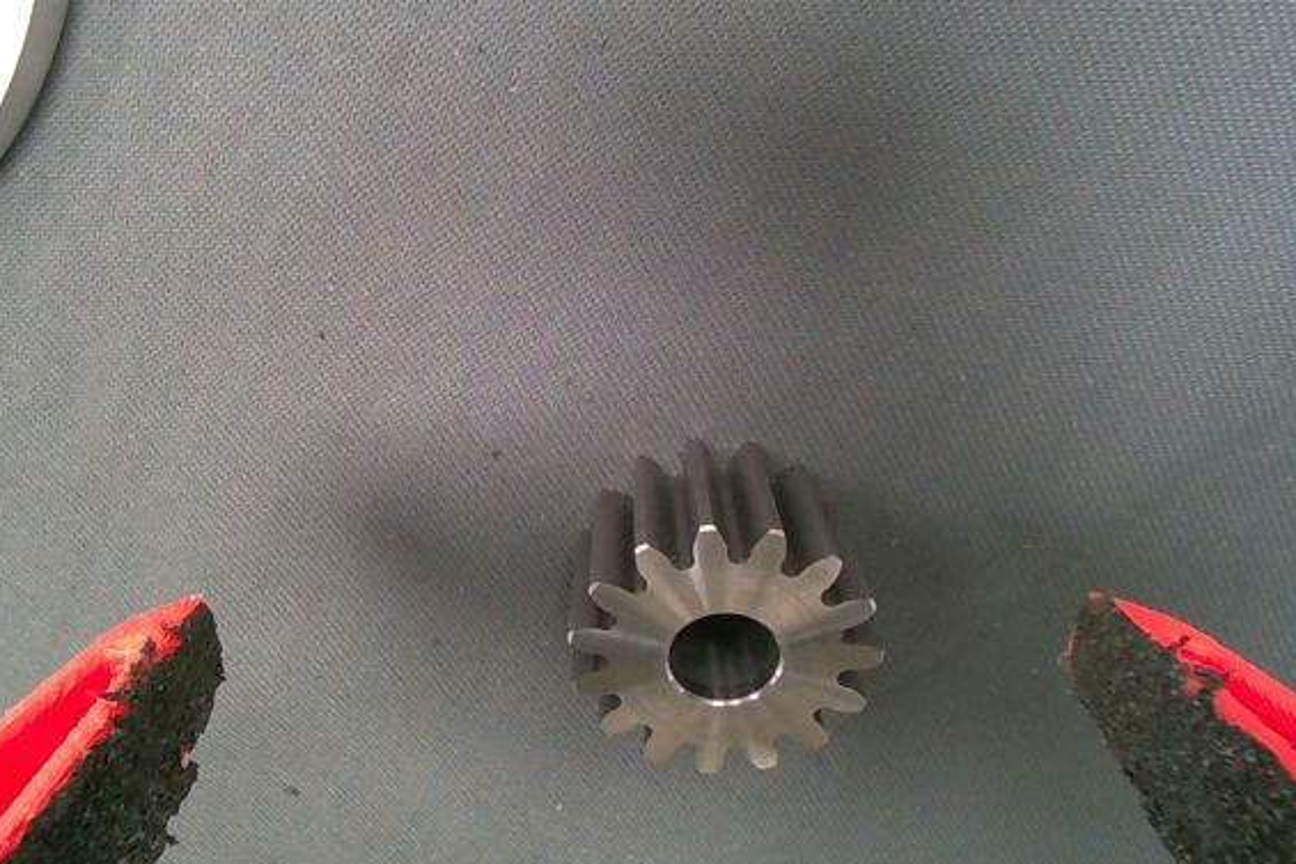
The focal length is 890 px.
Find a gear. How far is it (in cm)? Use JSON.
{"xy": [698, 542], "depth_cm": 11.0}
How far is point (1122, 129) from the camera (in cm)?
11.2
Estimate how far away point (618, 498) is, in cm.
13.4
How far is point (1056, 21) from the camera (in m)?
0.11
